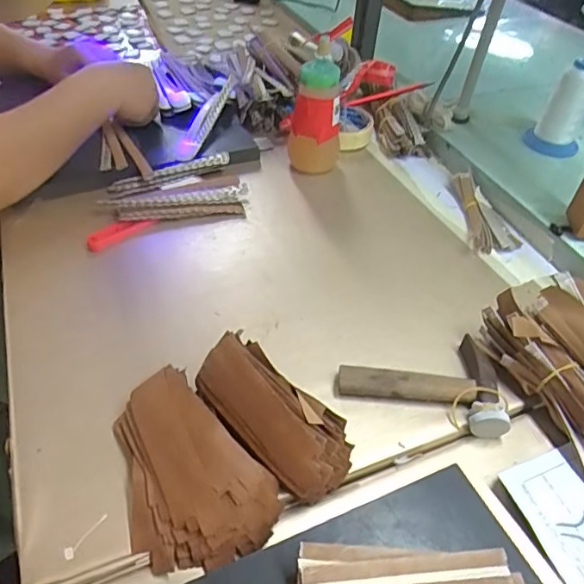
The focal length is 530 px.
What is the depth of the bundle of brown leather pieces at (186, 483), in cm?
36.7
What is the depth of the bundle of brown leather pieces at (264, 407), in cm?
40.0
